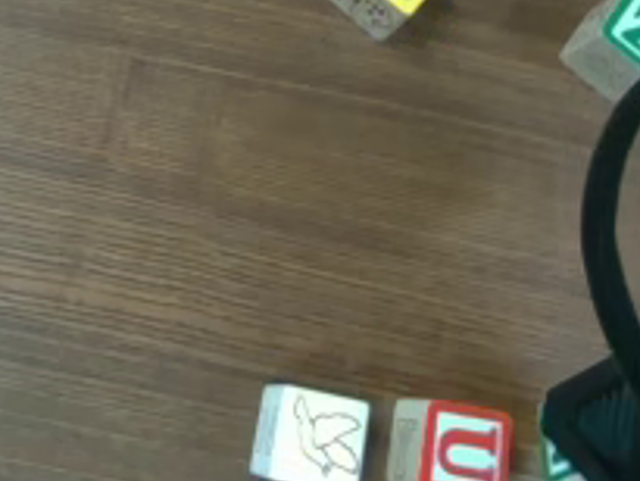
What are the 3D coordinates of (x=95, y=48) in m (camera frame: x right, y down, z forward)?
(-0.084, -0.072, 0.368)

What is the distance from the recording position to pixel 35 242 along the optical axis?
0.351 metres

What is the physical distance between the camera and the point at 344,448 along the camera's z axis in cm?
34.3

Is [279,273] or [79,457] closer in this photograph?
[79,457]

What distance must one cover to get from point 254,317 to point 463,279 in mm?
81

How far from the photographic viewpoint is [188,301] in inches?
14.31

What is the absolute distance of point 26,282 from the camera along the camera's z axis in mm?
348

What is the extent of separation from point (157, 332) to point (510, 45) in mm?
182

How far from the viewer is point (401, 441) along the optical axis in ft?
1.205

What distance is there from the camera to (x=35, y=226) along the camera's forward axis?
352 mm

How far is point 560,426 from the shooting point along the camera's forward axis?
342 mm

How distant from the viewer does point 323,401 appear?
0.341m

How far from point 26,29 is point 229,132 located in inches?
3.36

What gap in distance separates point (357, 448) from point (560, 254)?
118 mm

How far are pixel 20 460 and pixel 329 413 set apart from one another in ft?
0.342

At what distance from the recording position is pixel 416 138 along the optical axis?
15.67 inches

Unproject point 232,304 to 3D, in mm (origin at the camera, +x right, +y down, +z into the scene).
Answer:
(-32, 22, 368)

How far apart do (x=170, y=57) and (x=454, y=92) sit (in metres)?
0.113

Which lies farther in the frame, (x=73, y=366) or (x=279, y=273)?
(x=279, y=273)

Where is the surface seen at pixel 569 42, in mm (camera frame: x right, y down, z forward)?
(99, -81, 421)
